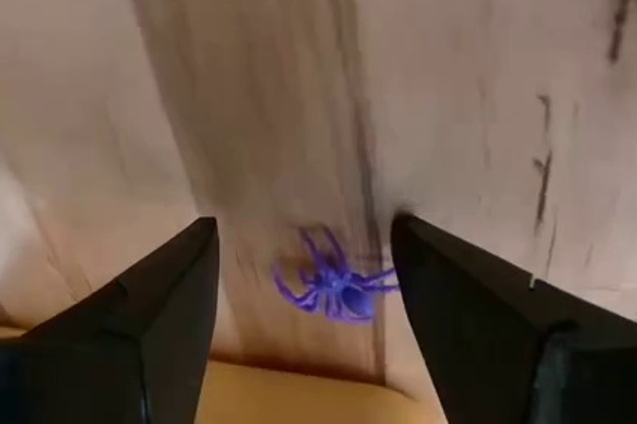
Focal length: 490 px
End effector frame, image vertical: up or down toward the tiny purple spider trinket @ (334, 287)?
down
